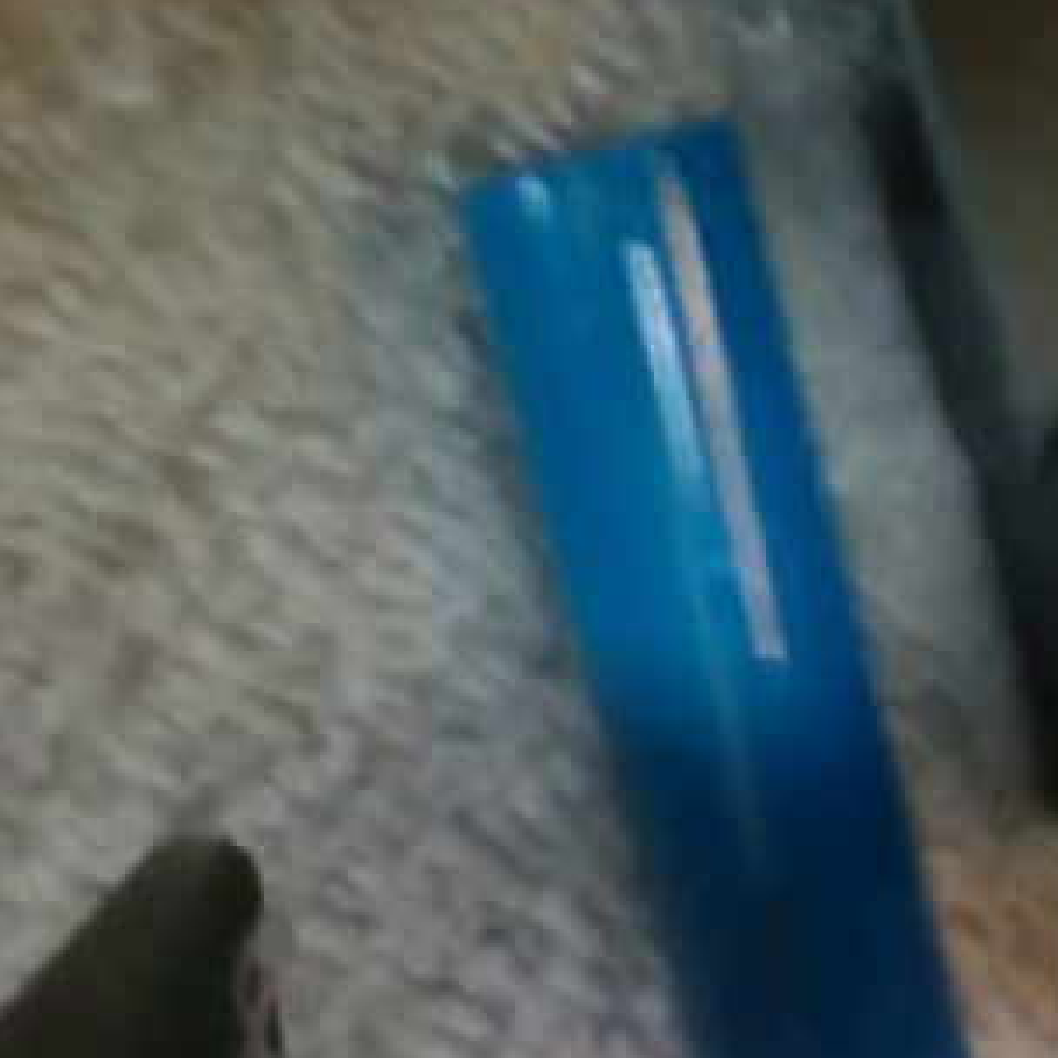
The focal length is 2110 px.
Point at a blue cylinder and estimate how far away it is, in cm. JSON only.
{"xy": [624, 262], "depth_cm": 12.2}
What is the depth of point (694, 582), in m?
0.124
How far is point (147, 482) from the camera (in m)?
0.132
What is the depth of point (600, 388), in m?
0.123
